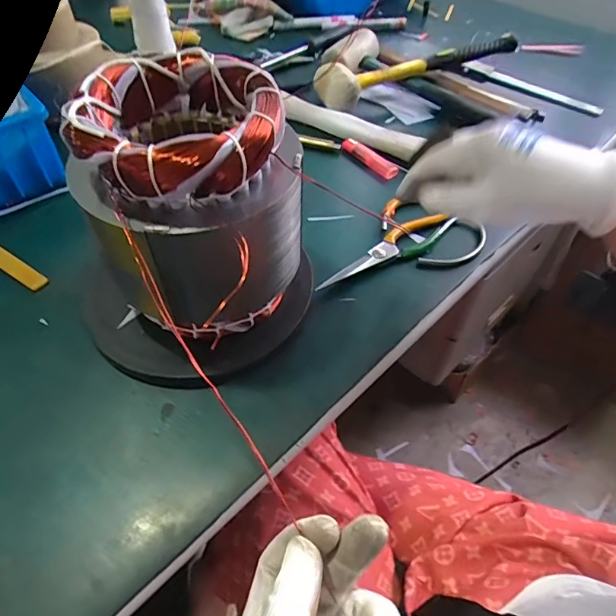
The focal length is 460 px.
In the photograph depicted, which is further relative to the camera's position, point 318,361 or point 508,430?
point 508,430

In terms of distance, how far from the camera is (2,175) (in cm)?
46.0

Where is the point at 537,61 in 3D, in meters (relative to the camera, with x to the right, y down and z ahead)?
(0.388, -0.416, 0.775)

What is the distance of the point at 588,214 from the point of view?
30.7 cm

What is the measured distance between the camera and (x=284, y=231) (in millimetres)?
338

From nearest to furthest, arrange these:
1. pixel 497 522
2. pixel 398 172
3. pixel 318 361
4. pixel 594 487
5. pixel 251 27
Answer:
pixel 318 361 → pixel 497 522 → pixel 398 172 → pixel 251 27 → pixel 594 487

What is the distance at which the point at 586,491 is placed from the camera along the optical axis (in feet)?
3.517

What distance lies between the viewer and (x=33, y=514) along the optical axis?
0.295 meters

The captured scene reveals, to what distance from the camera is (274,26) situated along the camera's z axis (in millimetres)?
774

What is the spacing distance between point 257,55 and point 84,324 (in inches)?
20.89

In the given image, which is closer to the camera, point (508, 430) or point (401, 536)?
point (401, 536)

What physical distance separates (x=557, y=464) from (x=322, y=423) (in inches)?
39.46

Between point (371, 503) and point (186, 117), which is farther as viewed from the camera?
point (371, 503)

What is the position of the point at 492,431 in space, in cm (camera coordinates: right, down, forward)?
(46.0, 30.9, 114.3)

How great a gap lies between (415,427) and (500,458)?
0.206 meters

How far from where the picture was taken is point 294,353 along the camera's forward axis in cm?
37.7

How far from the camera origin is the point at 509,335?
1.272 metres

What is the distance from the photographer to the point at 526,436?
1.148 metres

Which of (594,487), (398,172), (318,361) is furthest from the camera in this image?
(594,487)

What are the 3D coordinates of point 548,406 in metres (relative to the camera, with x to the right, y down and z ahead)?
(0.675, 0.276, 1.283)

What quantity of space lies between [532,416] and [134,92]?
1238 mm

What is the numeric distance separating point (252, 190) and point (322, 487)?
0.303 meters

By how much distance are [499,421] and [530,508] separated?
78.2 cm
